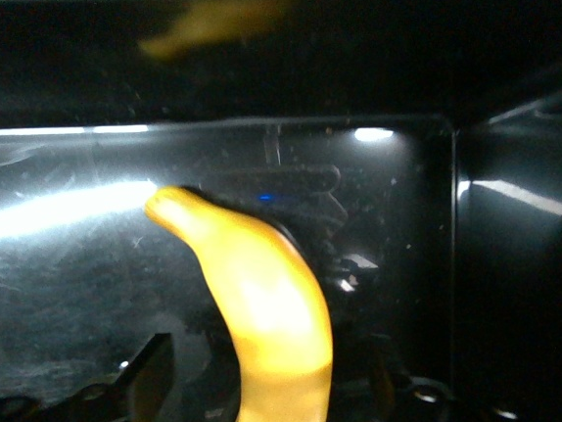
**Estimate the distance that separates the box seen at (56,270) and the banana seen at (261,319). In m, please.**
0.099 m.

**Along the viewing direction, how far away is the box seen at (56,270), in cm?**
16.9 cm.

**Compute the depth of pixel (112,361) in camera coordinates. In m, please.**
0.172 m.

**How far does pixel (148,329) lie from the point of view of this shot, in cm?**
17.1 cm.

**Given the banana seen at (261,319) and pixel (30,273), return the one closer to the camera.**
The banana seen at (261,319).

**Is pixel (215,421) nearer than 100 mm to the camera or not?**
No.

